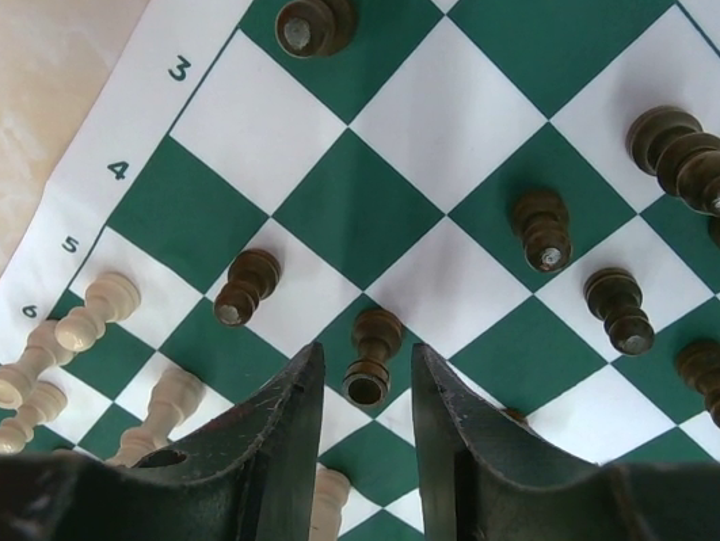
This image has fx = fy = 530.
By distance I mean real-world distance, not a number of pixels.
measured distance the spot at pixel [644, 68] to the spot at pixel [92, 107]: 14.8 cm
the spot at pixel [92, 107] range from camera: 15.4 cm
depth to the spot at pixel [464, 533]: 6.5 cm
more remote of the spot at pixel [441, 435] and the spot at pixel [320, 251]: The spot at pixel [320, 251]
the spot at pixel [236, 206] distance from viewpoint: 16.2 cm
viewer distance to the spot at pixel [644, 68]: 12.6 cm
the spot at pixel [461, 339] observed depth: 17.2 cm
